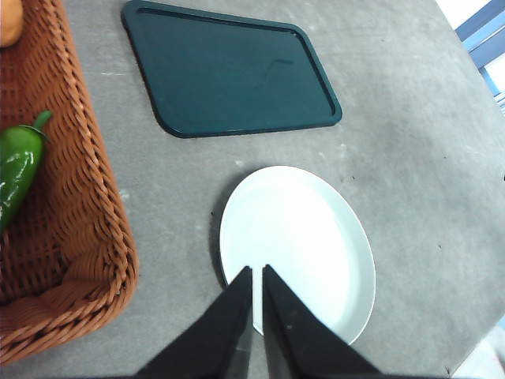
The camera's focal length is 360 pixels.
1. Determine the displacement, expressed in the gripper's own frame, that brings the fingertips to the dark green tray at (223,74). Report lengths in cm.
4.1 cm to the left, 5.1 cm up, 32.5 cm forward
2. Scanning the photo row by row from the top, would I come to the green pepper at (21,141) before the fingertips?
yes
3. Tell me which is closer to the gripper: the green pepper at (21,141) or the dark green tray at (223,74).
the green pepper
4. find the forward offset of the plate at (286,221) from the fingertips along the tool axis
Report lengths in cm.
23.1 cm
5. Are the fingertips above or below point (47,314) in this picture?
above
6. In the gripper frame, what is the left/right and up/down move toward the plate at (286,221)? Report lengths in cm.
2.8 cm to the right, 9.0 cm down
